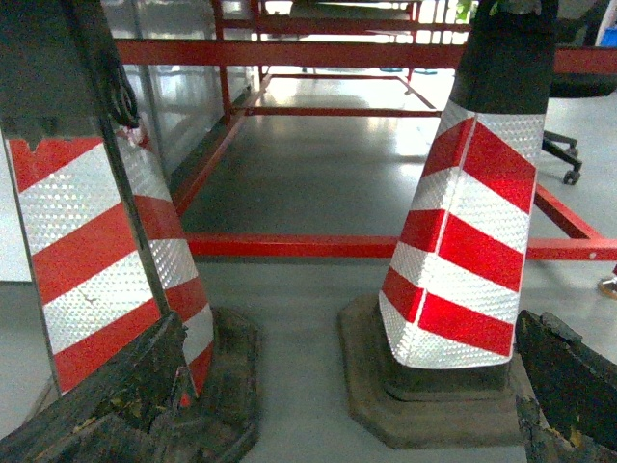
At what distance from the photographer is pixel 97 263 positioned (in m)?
0.46

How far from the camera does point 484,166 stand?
1.703ft

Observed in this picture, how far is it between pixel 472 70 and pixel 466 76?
1.7 cm

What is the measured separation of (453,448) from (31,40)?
77.8 centimetres

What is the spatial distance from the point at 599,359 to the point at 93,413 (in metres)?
0.12

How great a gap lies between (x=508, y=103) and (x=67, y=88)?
1.645ft

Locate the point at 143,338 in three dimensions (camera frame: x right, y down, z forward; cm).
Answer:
(-4.4, 2.5, 9.9)

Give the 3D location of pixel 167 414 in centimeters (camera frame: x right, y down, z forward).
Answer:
(-3.6, 4.1, 9.2)

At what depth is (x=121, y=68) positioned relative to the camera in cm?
44.4

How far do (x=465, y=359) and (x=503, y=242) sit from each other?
21.3 cm

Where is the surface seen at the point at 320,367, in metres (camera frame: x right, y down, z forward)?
(0.006, 0.253, 0.774)

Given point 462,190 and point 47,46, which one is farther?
point 462,190

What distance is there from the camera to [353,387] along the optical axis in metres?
0.71

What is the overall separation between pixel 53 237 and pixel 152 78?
932 millimetres

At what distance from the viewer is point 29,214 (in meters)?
0.44

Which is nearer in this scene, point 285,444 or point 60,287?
point 60,287

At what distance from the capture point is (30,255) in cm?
45.6

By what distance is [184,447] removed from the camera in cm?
57.2

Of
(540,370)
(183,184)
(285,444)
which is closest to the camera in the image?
(540,370)

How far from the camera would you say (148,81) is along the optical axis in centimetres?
118.0

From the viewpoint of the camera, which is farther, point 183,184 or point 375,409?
point 183,184

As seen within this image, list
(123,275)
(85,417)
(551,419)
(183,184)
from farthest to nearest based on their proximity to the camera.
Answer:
(183,184) > (123,275) > (551,419) > (85,417)

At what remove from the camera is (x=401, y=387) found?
2.232 ft
